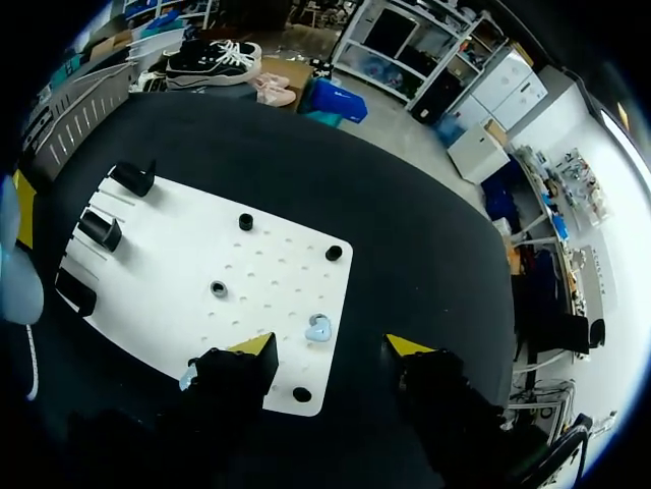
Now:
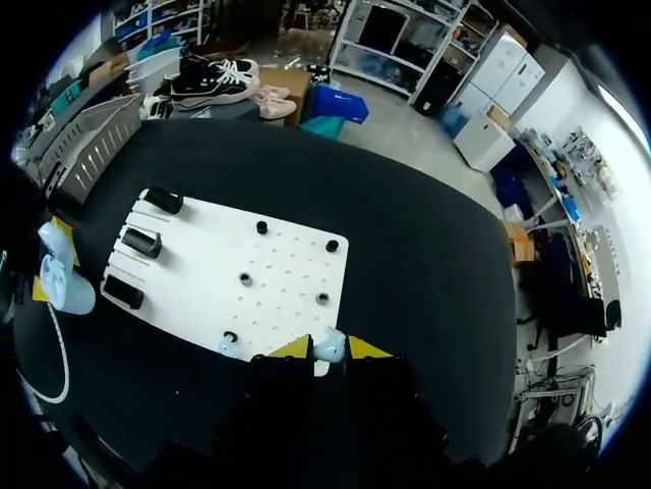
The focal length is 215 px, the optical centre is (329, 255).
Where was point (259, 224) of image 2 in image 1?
[243, 217]
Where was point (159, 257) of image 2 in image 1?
[117, 249]
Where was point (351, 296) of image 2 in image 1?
[352, 317]
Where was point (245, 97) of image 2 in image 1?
[244, 80]
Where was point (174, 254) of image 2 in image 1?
[135, 247]
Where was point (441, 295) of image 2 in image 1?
[448, 316]
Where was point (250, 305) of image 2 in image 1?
[224, 324]
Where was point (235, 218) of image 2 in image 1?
[214, 207]
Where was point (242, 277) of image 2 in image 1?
[215, 287]
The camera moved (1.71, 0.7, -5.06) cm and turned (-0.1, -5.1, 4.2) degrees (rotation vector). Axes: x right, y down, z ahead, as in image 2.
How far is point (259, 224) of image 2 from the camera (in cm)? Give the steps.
Same point in image 1: (243, 217)
Lens distortion: too large to triangulate
Estimated depth ≈ 22.2 cm
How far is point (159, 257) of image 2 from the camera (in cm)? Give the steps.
Same point in image 1: (117, 249)
Lens distortion: too large to triangulate
Estimated depth ≈ 18.8 cm
